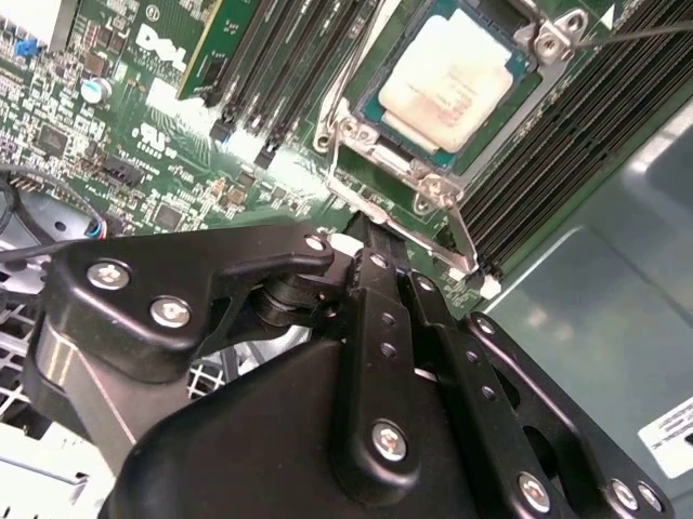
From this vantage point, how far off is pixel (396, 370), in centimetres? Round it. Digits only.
8
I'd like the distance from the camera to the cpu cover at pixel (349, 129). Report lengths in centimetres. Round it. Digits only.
18
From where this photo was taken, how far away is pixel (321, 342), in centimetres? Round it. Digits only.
9
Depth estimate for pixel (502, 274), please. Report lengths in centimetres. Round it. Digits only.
21
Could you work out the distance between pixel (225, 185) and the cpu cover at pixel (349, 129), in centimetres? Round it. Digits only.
6
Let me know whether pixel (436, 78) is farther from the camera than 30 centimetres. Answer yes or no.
No
